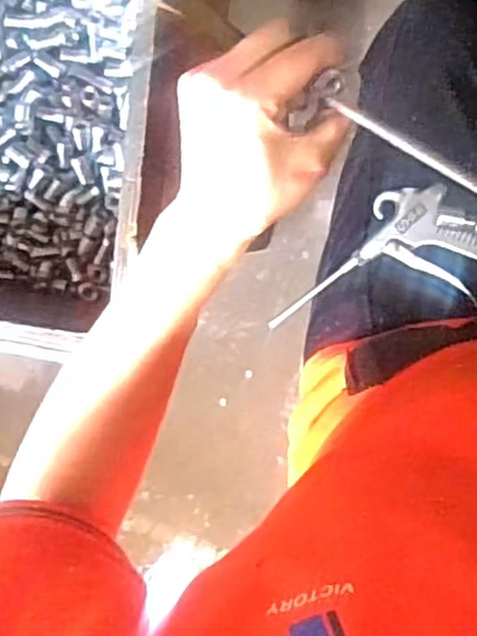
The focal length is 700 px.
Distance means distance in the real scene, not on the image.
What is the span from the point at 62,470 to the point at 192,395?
2.455 ft

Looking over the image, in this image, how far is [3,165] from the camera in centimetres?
62.1

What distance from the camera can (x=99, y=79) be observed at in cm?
62.2

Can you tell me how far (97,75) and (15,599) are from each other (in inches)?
17.94

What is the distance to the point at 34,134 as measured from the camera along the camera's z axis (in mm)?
617

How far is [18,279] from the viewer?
66.0cm

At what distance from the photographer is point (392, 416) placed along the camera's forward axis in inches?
14.78

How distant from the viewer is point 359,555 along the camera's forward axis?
0.854ft

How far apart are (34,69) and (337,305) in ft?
1.095

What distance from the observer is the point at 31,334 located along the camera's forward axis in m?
0.542

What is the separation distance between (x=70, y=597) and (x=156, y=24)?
1.158 feet

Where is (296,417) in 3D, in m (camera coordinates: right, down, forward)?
(0.049, 0.079, 0.572)

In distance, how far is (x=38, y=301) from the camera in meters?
0.676

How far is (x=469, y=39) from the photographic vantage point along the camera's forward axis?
0.519m

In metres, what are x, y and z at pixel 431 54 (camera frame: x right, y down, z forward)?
(0.156, -0.214, 0.532)

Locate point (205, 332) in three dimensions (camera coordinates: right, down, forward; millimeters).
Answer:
(-47, 18, 1101)
